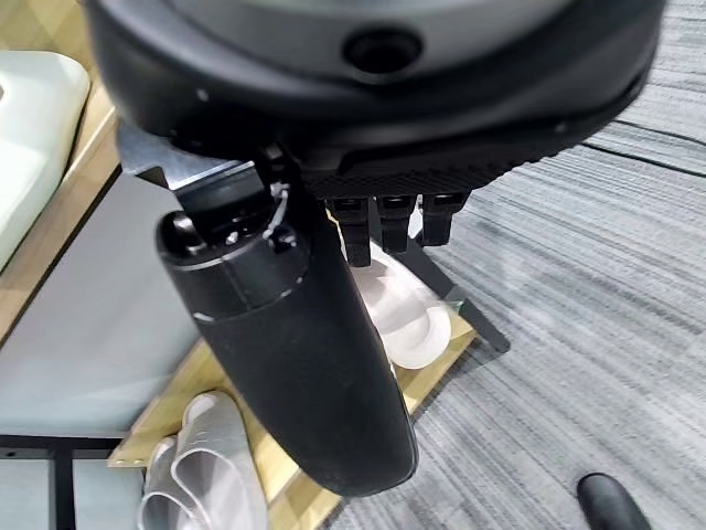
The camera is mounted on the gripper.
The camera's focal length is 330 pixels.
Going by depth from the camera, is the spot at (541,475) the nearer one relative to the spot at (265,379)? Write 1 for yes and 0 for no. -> 0
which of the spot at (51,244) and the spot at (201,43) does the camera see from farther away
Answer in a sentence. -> Of the spot at (51,244) and the spot at (201,43), the one with the larger depth is the spot at (51,244).
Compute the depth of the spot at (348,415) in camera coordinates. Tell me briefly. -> The spot at (348,415) is at a depth of 0.073m.
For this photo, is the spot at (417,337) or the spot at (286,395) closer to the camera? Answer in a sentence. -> Of the two, the spot at (417,337) and the spot at (286,395), the one nearest the camera is the spot at (286,395).
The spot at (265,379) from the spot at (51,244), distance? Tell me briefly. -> Straight-line distance, the spot at (265,379) to the spot at (51,244): 0.182m.
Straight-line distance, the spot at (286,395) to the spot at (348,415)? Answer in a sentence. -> The Euclidean distance from the spot at (286,395) to the spot at (348,415) measures 0.015m.
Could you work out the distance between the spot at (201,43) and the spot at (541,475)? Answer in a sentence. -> The Euclidean distance from the spot at (201,43) to the spot at (541,475) measures 0.692m.
